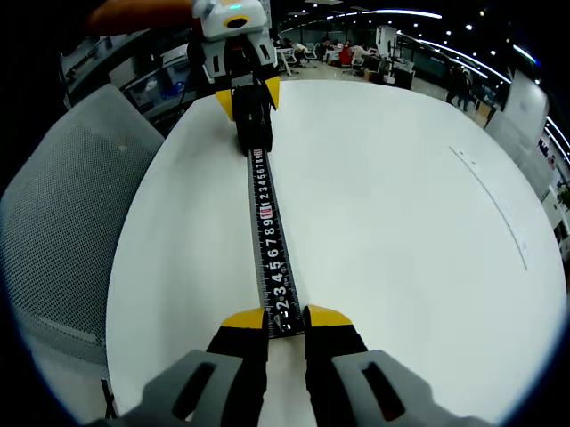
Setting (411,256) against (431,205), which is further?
(431,205)

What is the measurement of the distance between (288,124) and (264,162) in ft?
0.414

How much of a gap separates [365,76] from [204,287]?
492.2 centimetres

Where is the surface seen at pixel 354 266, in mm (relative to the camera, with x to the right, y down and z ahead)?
(54, 38, 145)

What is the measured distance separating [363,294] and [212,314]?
12.0cm

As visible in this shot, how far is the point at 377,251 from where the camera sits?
0.496ft

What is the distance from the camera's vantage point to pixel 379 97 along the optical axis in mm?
411

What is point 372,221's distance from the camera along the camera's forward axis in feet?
0.556

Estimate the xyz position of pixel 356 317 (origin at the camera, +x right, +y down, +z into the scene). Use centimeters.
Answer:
(5.1, 7.2, 12.1)

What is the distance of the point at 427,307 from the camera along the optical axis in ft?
0.379

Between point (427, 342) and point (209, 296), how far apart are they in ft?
0.612

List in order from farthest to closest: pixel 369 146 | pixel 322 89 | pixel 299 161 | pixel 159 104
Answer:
pixel 159 104, pixel 322 89, pixel 369 146, pixel 299 161

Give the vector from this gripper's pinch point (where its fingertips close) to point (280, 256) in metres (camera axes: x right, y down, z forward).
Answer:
(-0.010, -0.034, 0.015)

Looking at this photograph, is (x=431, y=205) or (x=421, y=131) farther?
(x=421, y=131)

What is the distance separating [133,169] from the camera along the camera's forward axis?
242 millimetres

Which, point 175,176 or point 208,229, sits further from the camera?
point 175,176

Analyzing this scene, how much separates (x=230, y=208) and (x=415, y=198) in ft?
0.687

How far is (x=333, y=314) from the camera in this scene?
3.65 inches

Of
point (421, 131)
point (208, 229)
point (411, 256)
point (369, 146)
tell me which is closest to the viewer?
point (411, 256)

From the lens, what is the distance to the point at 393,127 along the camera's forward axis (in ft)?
0.953

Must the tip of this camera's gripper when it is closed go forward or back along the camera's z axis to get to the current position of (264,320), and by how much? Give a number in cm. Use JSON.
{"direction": "back", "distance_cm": 3.4}

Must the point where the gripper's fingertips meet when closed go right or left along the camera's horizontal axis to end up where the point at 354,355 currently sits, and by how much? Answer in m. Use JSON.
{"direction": "right", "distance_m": 0.021}

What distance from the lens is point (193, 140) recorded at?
0.286 metres

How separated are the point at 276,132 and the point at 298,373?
0.303m

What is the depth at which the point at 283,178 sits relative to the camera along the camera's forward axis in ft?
0.684

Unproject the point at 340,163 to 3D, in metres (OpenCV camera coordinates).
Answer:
(0.065, -0.072, 0.221)

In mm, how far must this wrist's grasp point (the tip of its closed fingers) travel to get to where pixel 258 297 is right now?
28
